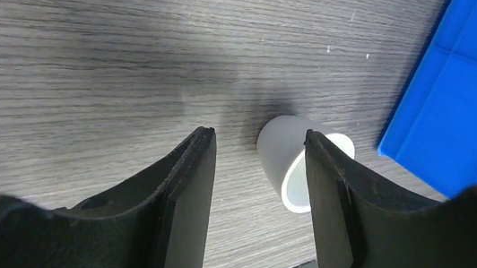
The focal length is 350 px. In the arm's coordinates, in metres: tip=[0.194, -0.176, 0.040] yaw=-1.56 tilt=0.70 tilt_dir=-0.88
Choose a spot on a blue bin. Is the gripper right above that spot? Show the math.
Blue bin: at (472, 122)
Where the gripper would land: (225, 107)
Error right in the image ~ 0.139 m
Error up in the image ~ -0.025 m
Image right, in the arm's axes = (cos(yaw), sin(yaw)) = (cos(-1.56), sin(-1.56)) = (0.011, -1.000)
Image up, in the arm's axes = (-sin(yaw), cos(yaw)) = (1.000, 0.011)
Move = error right * image right + error up * image up = 0.139 * (0.011, -1.000) + (-0.025) * (1.000, 0.011) = (-0.023, -0.139) m
Goal = tip + move = (0.194, -0.176) + (-0.023, -0.139) = (0.171, -0.315) m
Length of the move = sqrt((-0.023)**2 + (-0.139)**2) = 0.141 m
Lined up (within 0.02 m)? 0.141 >= 0.02, so no
